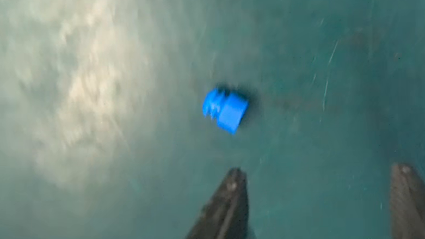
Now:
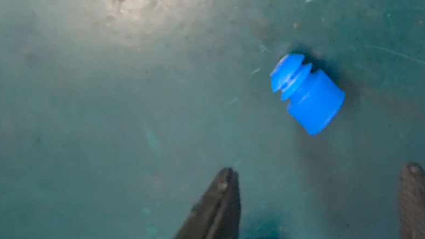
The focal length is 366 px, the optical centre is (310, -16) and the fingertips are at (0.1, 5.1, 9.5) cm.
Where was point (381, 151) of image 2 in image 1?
[285, 134]
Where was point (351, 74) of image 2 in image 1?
[252, 92]
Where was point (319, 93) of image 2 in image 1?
[231, 105]
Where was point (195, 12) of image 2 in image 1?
[146, 86]
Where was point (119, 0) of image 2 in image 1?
[96, 97]
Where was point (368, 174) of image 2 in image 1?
[282, 153]
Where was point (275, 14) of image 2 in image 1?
[197, 70]
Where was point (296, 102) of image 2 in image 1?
[218, 116]
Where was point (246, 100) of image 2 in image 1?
[191, 133]
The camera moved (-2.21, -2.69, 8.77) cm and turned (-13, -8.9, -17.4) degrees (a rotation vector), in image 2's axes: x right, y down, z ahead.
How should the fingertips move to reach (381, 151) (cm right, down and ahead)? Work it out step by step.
Match in image 1: (285, 134)
Lens distortion: small
Without the rotation = (285, 134) rotated by (13, 8.9, 17.4) degrees = (312, 39)
Parallax in y = 39 - 151 = -112 px
Pixels from centre = 39 - (-16) = 55 px
Depth = (focal length * move down - pixels from centre * move ahead) / parallax = (366 * (-2.69) - 55 * 8.77) / (-112) = (-984.54 - 482.35) / (-112) = -1466.89 / (-112) = 13.1 cm
Right of the camera ≈ 2.6 cm
Down from the camera ≈ 5.6 cm
Offset = (right, down, depth) - fingertips = (2.6, 5.6, 13.1) - (0.1, 5.1, 9.5) = (2.5, 0.5, 3.6) cm
Is that point where the fingertips would close? no
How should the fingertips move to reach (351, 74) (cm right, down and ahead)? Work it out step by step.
Match in image 1: (252, 92)
Lens distortion: small
Without the rotation = (252, 92) rotated by (13, 8.9, 17.4) degrees = (294, -7)
Parallax in y = -7 - 74 = -81 px
Pixels from centre = -7 - (-16) = 9 px
Depth = (focal length * move down - pixels from centre * move ahead) / parallax = (366 * (-2.69) - 9 * 8.77) / (-81) = (-984.54 - 78.93) / (-81) = -1063.47 / (-81) = 13.1 cm
Right of the camera ≈ 1.5 cm
Down from the camera ≈ 3.0 cm
Offset = (right, down, depth) - fingertips = (1.5, 3.0, 13.1) - (0.1, 5.1, 9.5) = (1.4, -2.1, 3.6) cm
Is that point where the fingertips would close? no
